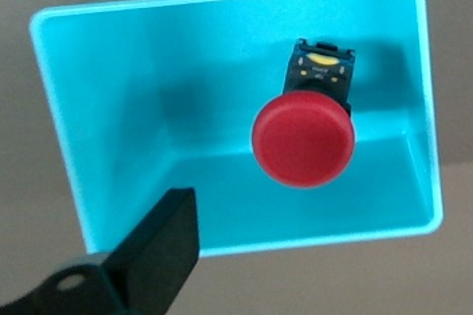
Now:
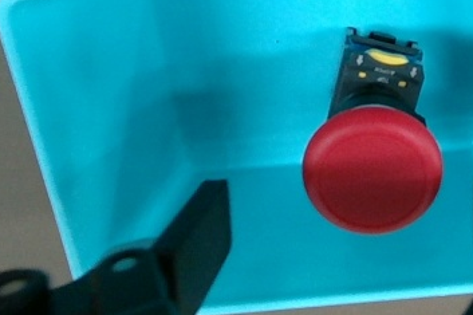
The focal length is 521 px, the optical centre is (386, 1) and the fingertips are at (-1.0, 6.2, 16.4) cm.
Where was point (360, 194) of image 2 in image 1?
[293, 157]
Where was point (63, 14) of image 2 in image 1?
[77, 28]
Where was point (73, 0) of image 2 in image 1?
[85, 18]
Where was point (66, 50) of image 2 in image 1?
[79, 55]
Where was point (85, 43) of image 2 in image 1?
[93, 51]
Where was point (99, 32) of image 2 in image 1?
[104, 43]
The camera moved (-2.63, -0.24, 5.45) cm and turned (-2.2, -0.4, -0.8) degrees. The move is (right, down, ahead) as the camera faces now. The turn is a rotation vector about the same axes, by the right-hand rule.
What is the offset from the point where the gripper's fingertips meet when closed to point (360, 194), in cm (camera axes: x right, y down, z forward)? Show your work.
Match in image 1: (293, 157)
Lens distortion: small
Corrected for the turn = (293, 157) rotated by (2.2, 0.4, 0.8) degrees = (296, 134)
Disparity in x = 296 − 360 = -64 px
Pixels from centre = 296 − 386 = -90 px
Depth = (focal length × move right − pixels from centre × move ahead) / disparity = (521 × (-2.63) − (-90) × 5.45) / (-64) = (-1370.23 − (-490.5)) / (-64) = -879.73 / (-64) = 13.7 cm
Right of the camera = (x − centre x) × depth / focal length = (360 − 386) × 13.7 / 521 = -0.7 cm
Down from the camera = (y − centre y) × depth / focal length = (194 − 1) × 13.7 / 521 = 5.1 cm
Offset = (right, down, depth) − fingertips = (-0.7, 5.1, 13.7) − (-1.0, 6.2, 16.4) = (0.3, -1.1, -2.7) cm
If I closed now, would that point be between the fingertips? maybe
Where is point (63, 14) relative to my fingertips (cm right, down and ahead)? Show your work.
Match in image 1: (77, 28)
Lens distortion: small
Corrected for the turn = (77, 28) rotated by (2.2, 0.4, 0.8) degrees = (82, 4)
Disparity in x = 82 − 63 = 19 px
Pixels from centre = 82 − 386 = -304 px
Depth = (focal length × move right − pixels from centre × move ahead) / disparity = (521 × (-2.63) − (-304) × 5.45) / 19 = (-1370.23 − (-1656.8)) / 19 = 286.57 / 19 = 15.1 cm
Right of the camera = (x − centre x) × depth / focal length = (63 − 386) × 15.1 / 521 = -9.4 cm
Down from the camera = (y − centre y) × depth / focal length = (14 − 1) × 15.1 / 521 = 0.4 cm
Offset = (right, down, depth) − fingertips = (-9.4, 0.4, 15.1) − (-1.0, 6.2, 16.4) = (-8.4, -5.8, -1.3) cm
If I closed now, would that point be between the fingertips? no
